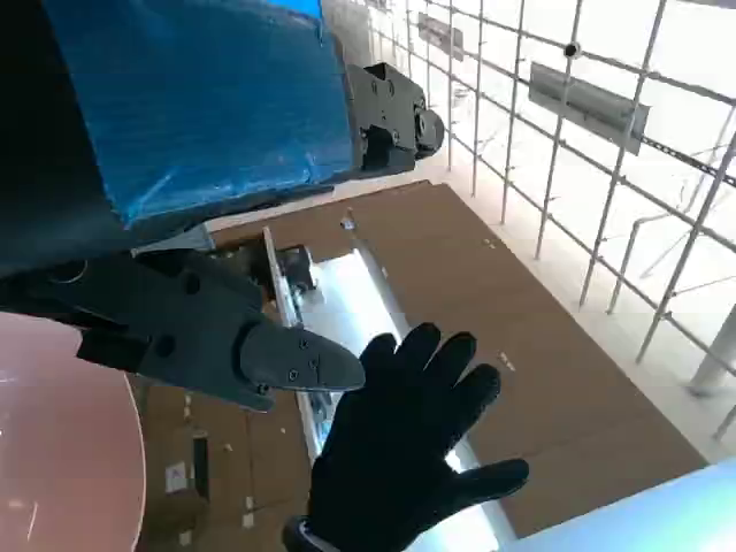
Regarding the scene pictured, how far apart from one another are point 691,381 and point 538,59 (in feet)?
6.287

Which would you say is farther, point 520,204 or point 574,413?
point 520,204

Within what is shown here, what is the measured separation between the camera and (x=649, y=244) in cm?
219.1

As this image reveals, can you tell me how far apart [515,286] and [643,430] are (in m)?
0.857

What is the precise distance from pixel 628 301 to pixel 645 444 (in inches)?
35.05

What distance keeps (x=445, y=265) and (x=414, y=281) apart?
208 millimetres

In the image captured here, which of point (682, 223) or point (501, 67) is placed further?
point (501, 67)

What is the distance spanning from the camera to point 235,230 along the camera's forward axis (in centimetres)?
291.4

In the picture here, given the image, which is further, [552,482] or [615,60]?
[615,60]

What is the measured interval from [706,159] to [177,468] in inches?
96.54

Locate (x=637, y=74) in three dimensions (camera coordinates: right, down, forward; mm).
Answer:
(1268, -958, 2086)

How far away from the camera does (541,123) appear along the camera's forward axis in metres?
2.710

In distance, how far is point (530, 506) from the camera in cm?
146.2

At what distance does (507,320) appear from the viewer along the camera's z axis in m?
2.090

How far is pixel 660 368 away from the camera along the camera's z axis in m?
2.018

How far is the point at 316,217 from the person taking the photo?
2.957 meters

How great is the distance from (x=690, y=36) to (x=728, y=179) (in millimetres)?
626

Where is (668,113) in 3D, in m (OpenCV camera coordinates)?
(1.363, -0.748, 2.013)

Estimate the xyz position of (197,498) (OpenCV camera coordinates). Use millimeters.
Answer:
(-590, 766, 1560)

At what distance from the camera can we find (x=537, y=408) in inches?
68.15

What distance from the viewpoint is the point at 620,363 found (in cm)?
205.5

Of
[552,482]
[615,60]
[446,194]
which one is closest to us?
[552,482]

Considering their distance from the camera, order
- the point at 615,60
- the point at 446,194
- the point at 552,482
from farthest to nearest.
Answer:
the point at 446,194 > the point at 615,60 > the point at 552,482
